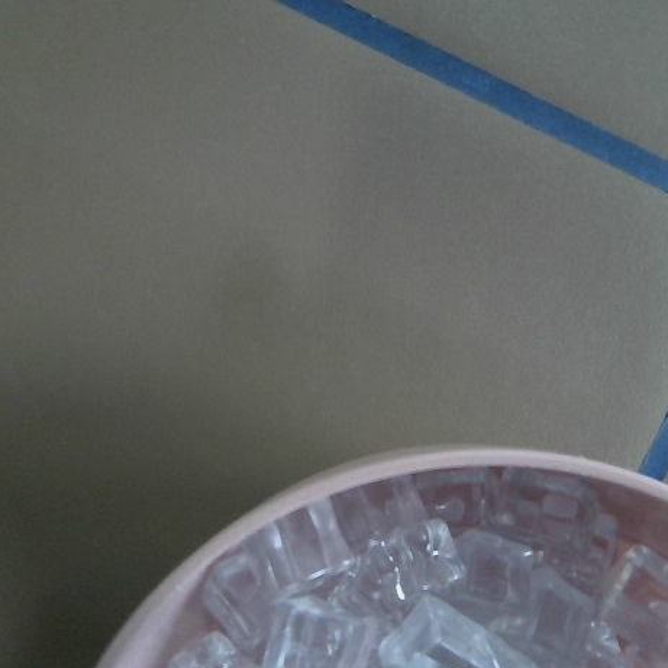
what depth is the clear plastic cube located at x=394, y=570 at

about 19.3 cm

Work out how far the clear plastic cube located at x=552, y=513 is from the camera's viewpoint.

about 20.0 cm

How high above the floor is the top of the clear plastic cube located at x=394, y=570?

about 5.4 cm

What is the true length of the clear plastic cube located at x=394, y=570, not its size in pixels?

about 3.7 cm

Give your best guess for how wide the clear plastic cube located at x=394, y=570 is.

about 1.9 cm

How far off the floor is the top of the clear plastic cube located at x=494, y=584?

about 5.2 cm

